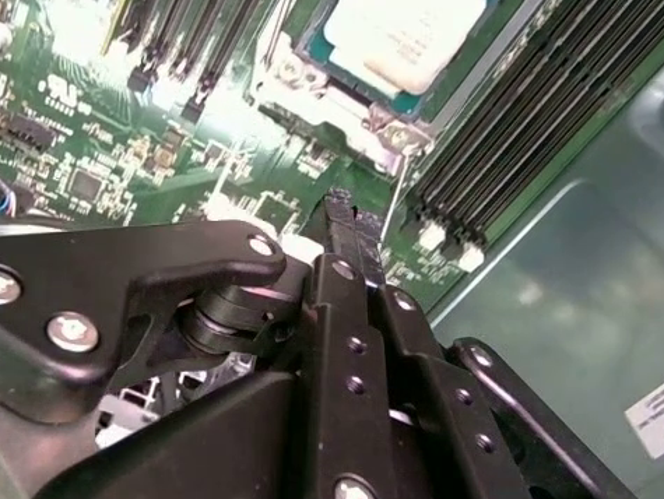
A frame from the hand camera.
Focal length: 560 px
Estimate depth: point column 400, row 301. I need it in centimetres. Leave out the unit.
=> 12.8
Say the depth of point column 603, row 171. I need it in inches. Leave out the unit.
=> 8.4
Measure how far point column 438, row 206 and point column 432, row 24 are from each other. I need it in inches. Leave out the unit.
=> 2.8
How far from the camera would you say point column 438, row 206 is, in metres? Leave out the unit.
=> 0.231
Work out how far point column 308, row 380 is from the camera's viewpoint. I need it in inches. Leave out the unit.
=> 3.2
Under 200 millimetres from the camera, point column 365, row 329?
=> yes
